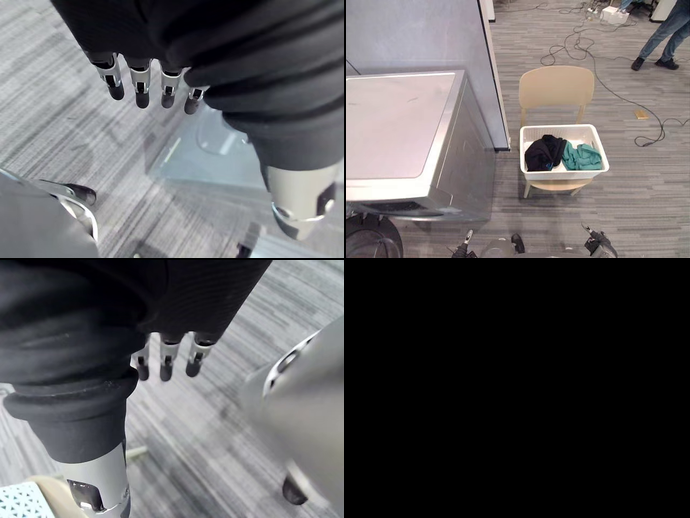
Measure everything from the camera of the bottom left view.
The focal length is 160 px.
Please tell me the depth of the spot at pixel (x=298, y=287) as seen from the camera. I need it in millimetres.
514mm
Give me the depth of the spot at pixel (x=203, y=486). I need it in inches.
21.6in
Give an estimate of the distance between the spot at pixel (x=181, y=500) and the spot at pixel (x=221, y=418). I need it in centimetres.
31.5cm
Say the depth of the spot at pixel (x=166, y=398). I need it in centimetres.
62.8cm
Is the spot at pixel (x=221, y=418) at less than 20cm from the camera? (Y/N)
N
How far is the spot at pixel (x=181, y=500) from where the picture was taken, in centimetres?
56.6cm
